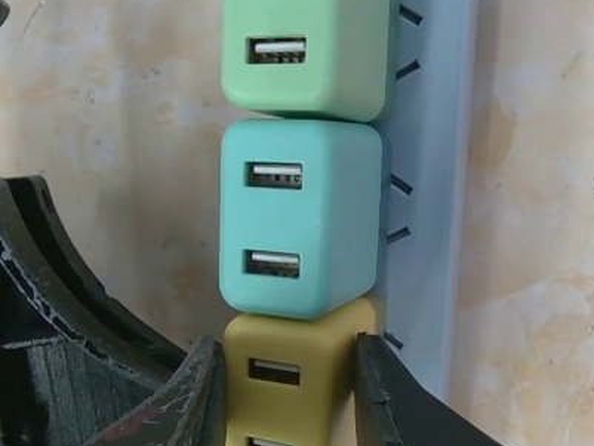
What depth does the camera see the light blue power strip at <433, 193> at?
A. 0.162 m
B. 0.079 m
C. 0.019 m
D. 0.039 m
A

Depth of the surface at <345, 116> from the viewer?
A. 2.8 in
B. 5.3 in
B

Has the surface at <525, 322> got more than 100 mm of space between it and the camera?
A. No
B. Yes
B

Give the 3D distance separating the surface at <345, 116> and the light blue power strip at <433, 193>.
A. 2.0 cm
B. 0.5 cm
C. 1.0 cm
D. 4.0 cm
D

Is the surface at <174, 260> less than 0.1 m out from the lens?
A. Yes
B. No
B

